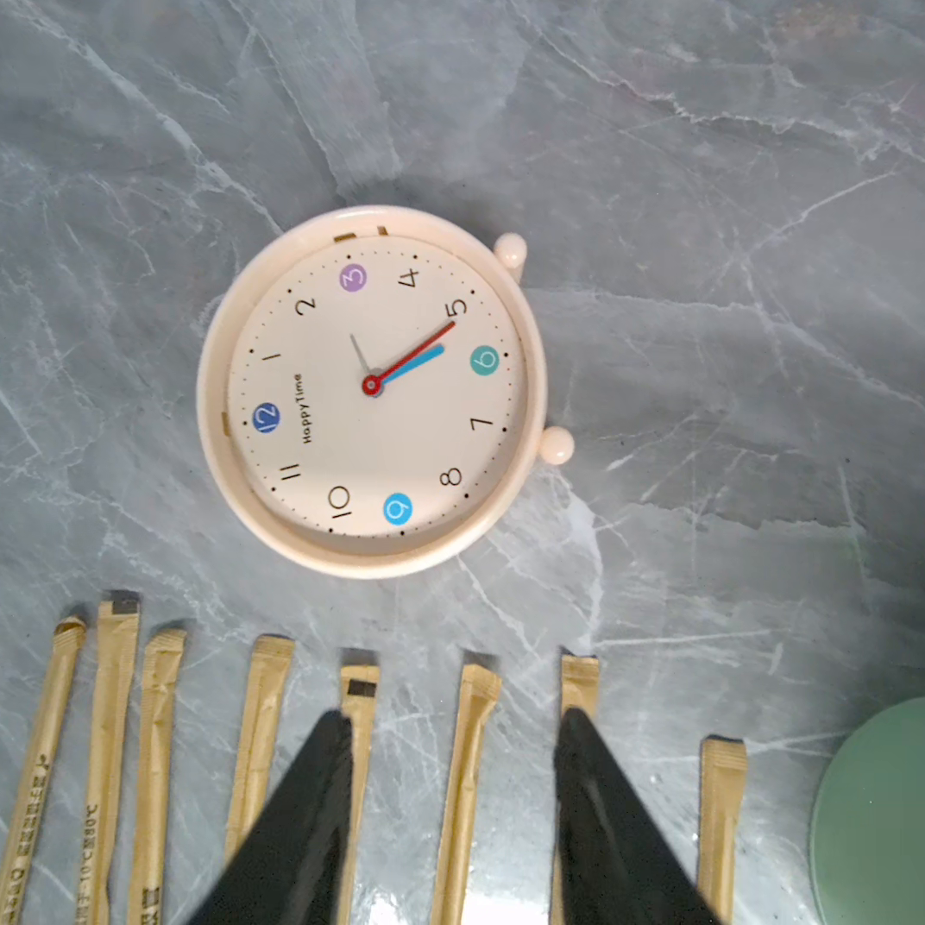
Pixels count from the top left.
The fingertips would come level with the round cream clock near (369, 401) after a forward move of 0.125 metres.
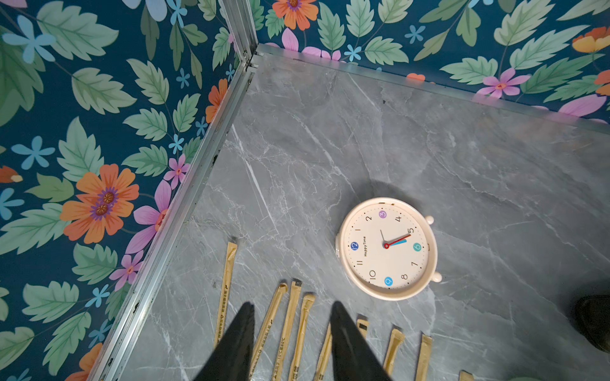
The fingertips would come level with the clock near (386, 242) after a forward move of 0.165 metres.
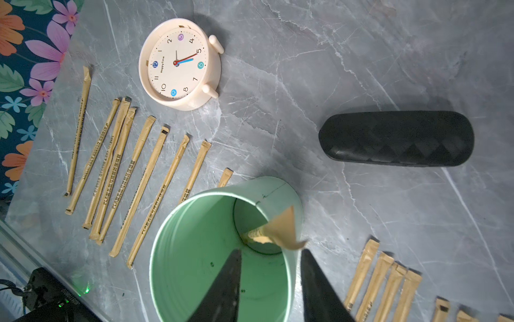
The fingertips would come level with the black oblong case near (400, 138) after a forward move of 0.129 metres.
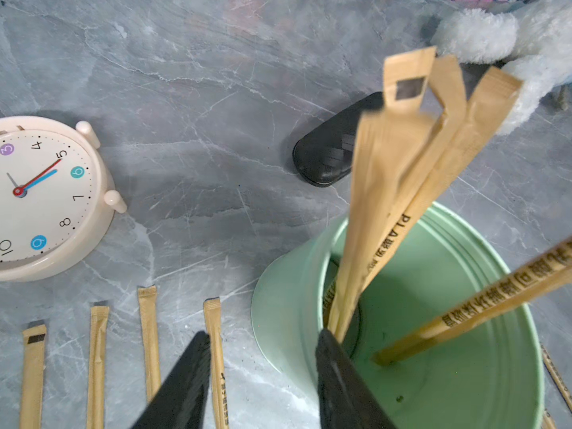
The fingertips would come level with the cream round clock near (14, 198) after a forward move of 0.121 metres.
